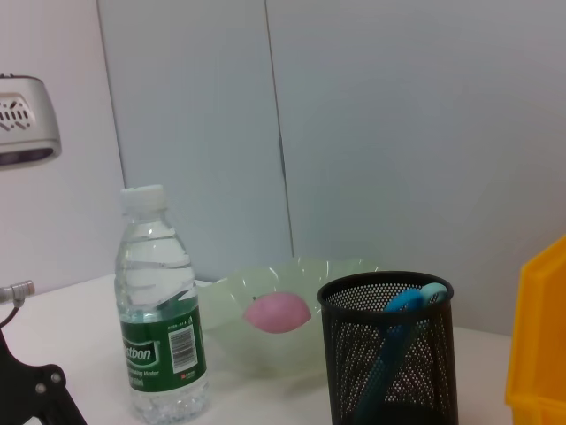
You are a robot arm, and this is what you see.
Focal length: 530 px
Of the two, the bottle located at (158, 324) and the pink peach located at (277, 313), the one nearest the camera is the bottle.
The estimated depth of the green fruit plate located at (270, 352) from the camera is 0.442 meters.
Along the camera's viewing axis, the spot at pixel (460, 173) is 0.501 meters out.
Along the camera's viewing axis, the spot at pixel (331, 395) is 0.339 meters out.
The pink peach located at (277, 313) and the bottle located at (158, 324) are 0.120 meters apart.
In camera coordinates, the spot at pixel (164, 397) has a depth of 0.401 meters.
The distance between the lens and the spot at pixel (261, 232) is 0.702 meters.
